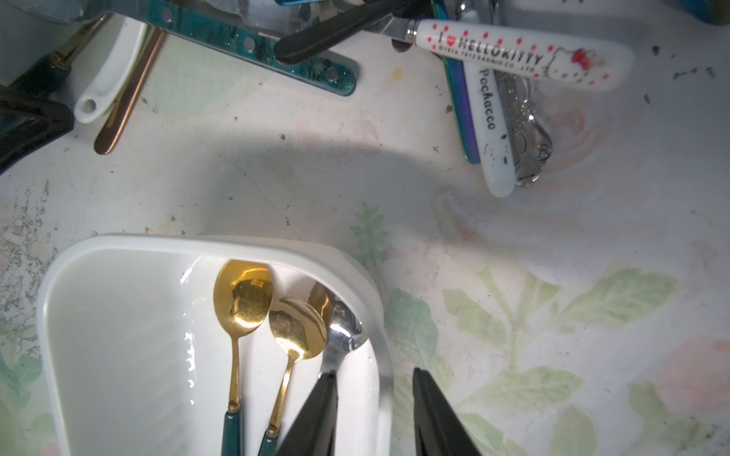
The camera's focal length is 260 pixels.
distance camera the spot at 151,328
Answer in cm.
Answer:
approx. 16.7 cm
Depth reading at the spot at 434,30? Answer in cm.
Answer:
approx. 11.1 cm
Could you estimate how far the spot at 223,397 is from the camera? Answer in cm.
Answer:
approx. 18.6 cm
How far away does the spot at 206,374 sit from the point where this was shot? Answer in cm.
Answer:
approx. 18.5 cm
